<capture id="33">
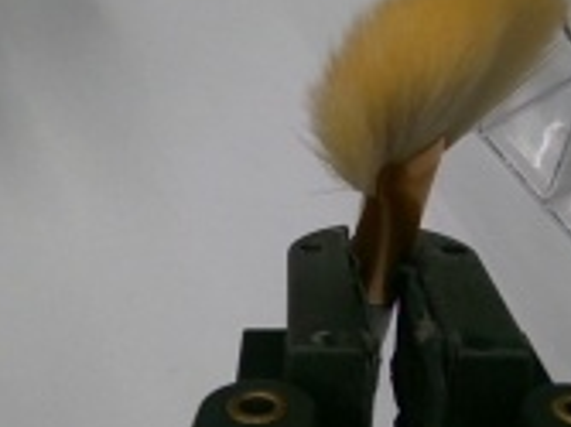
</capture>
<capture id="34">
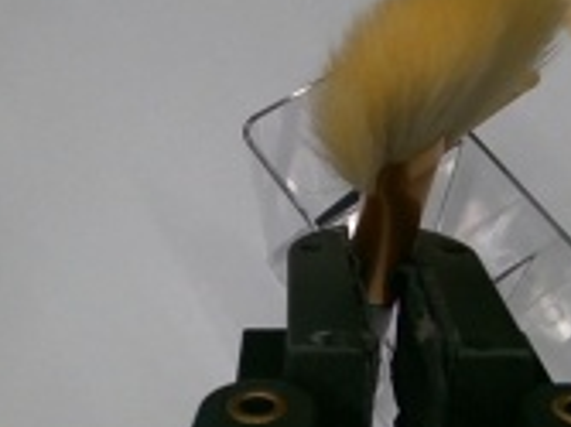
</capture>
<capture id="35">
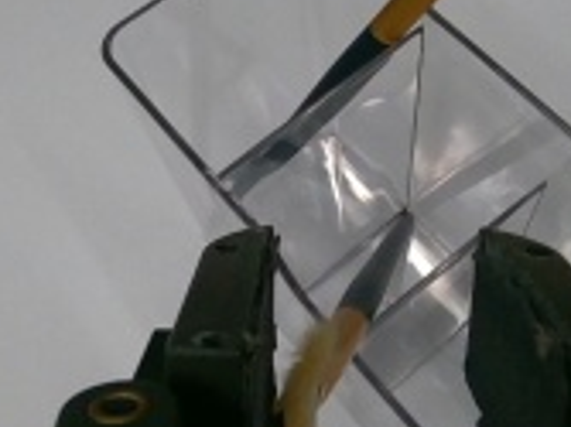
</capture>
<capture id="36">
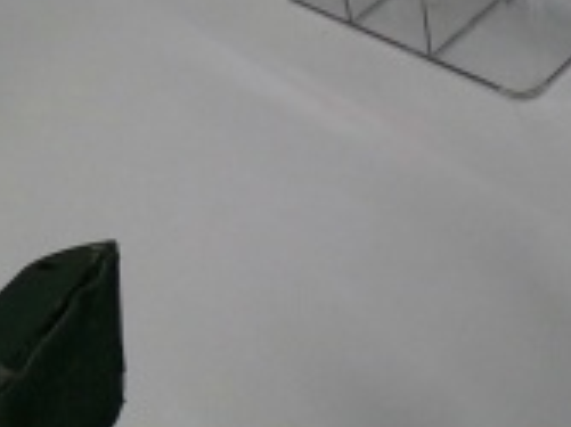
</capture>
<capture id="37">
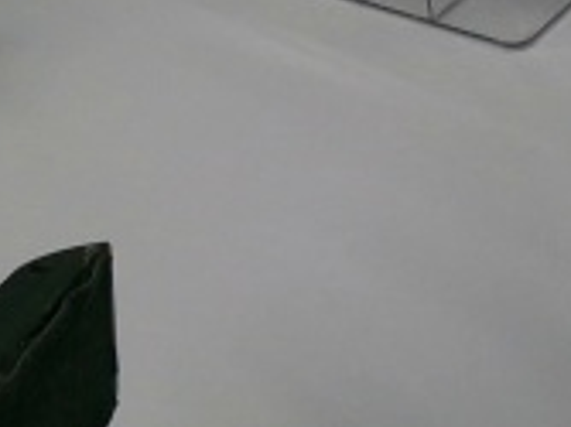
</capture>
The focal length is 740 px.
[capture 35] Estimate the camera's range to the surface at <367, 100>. Looks like 18.1 centimetres.
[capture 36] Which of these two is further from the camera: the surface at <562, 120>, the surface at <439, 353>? The surface at <562, 120> is the more distant one.
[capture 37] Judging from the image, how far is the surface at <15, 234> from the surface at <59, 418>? Somewhere around 21.8 centimetres.
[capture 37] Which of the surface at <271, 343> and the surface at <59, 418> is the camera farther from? The surface at <271, 343> sits farther back.
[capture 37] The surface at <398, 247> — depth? That's 22.6 centimetres.
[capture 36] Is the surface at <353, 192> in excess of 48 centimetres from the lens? no
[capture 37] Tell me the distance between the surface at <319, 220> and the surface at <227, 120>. They're about 7.2 centimetres apart.
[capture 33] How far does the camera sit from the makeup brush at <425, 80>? Depth: 9.1 centimetres.
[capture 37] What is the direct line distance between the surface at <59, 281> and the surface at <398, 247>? roughly 15.4 centimetres
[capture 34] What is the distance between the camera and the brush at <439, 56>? Around 9.0 centimetres.
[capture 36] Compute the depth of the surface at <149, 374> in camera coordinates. Estimated at 21.7 centimetres.
